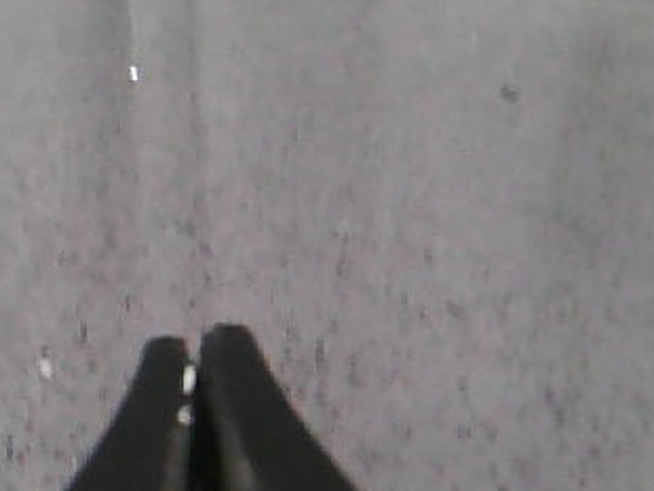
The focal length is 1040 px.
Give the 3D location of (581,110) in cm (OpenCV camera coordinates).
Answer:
(10.6, -5.7, 45.1)

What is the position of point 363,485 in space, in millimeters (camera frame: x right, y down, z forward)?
(8, 53, 243)

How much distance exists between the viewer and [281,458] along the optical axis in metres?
0.088

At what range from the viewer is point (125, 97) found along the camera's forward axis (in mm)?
414

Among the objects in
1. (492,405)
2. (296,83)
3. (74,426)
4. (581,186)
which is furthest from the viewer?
(296,83)

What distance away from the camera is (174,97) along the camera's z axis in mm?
419

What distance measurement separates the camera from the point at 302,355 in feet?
0.921

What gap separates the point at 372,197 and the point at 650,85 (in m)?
0.189

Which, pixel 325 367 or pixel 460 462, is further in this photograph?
pixel 325 367

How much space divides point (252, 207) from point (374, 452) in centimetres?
11.6

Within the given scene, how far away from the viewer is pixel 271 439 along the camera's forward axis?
0.090m

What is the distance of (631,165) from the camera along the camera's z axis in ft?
1.343

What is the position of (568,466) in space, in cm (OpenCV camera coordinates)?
(5.5, 5.0, 25.9)

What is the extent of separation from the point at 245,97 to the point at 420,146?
7.6 centimetres

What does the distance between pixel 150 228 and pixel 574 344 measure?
0.128 metres

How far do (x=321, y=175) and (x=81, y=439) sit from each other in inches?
6.18

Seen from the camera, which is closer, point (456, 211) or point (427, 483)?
point (427, 483)

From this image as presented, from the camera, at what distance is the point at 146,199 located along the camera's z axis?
0.343 meters

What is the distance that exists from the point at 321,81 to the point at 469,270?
15.5cm

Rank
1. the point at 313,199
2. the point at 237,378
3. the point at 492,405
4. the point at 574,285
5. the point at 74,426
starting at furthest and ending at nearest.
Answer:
the point at 313,199 > the point at 574,285 > the point at 492,405 > the point at 74,426 > the point at 237,378

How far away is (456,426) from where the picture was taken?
265 mm

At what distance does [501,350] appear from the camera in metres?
0.294

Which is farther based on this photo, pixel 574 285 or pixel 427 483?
pixel 574 285
